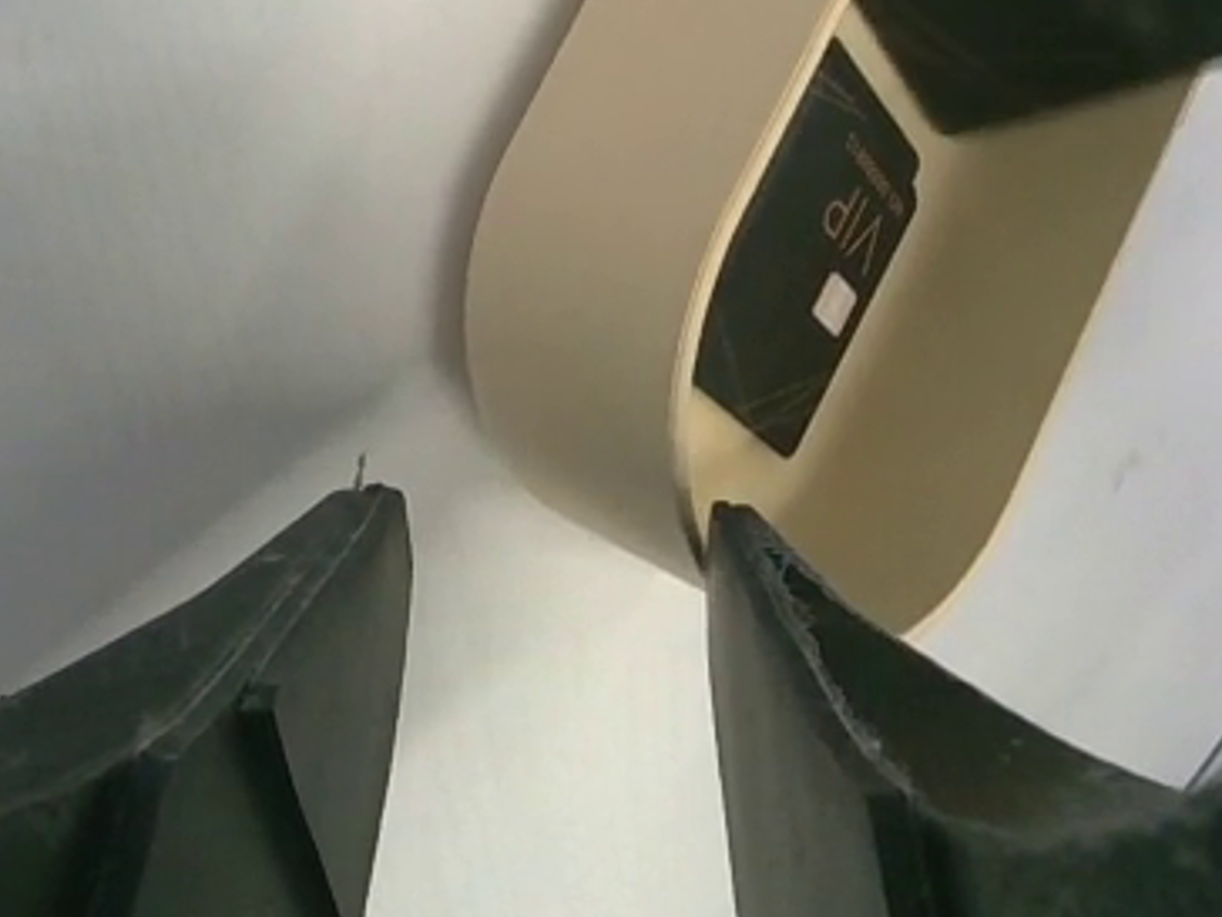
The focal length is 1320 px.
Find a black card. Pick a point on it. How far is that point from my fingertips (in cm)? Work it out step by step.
Where the fingertips would meet: pixel (545, 504), depth ≈ 15.0 cm
Black card: pixel (830, 209), depth ≈ 22.3 cm
Forward = object depth − fingertip depth = 22.3 − 15.0 = 7.3 cm
Right of the fingertips ≈ 4.6 cm
Down from the fingertips ≈ -4.2 cm
Straight-line distance = √(forward² + right² + down²) = √(7.3² + 4.6² + (-4.2)²) = 9.6 cm
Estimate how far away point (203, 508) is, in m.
0.15
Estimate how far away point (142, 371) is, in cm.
14.4
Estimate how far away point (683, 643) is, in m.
0.23
